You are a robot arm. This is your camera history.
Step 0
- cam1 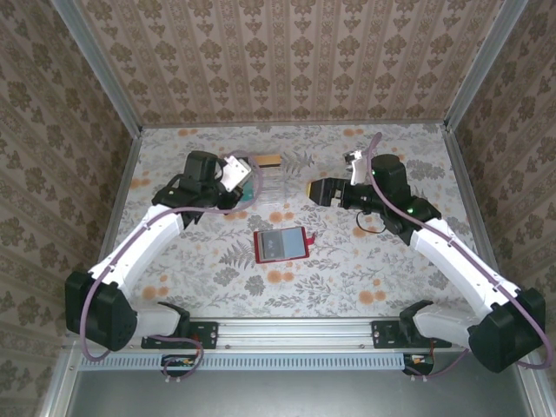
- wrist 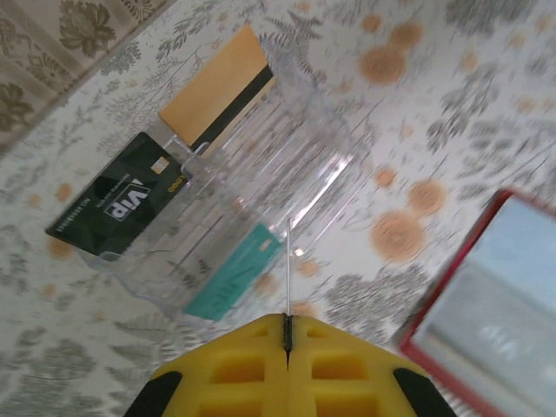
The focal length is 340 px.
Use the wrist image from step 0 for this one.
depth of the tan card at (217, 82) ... 23.4 centimeters
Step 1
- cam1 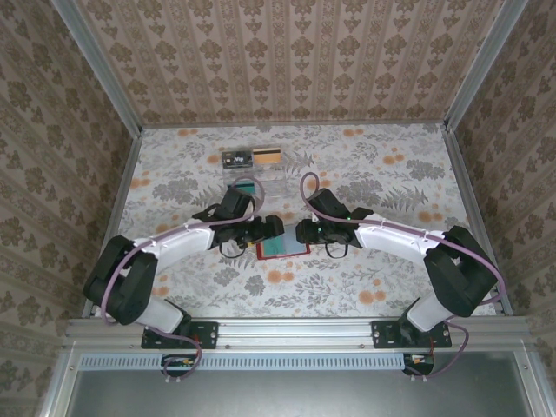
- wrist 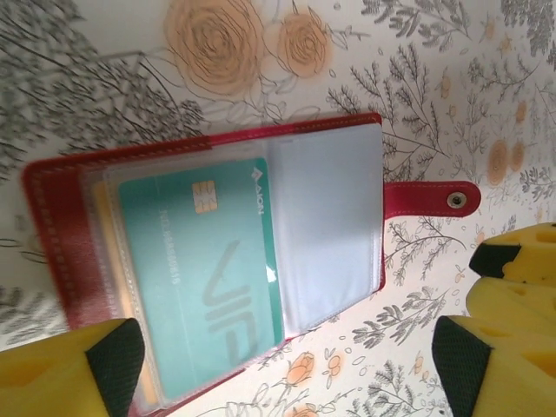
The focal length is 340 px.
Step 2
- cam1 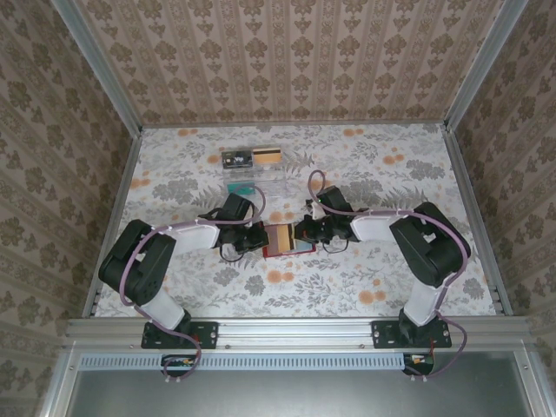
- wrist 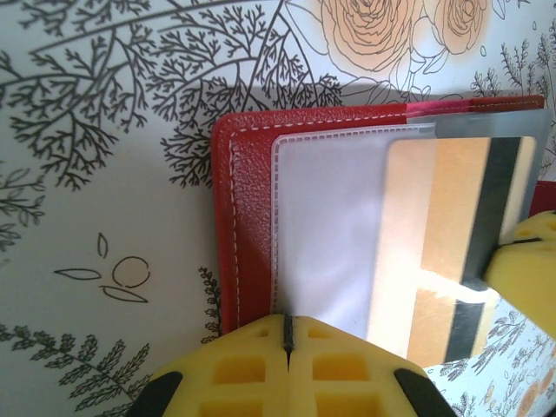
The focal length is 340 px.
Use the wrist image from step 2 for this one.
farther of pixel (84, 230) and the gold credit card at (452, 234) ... the gold credit card at (452, 234)
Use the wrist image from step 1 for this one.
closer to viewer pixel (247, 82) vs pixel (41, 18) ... pixel (41, 18)
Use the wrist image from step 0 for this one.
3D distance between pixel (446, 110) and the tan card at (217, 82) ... 20.6 centimeters
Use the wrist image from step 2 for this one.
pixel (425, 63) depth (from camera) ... 10.5 centimeters
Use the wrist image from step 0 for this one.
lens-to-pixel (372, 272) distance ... 27.3 centimeters
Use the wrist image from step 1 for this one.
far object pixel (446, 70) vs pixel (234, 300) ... pixel (446, 70)
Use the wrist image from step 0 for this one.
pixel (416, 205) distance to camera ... 28.3 centimeters
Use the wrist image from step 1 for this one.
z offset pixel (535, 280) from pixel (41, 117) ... 4.6 centimeters
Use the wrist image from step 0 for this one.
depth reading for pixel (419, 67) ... 32.3 centimeters
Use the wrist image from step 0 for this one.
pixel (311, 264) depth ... 28.6 centimeters
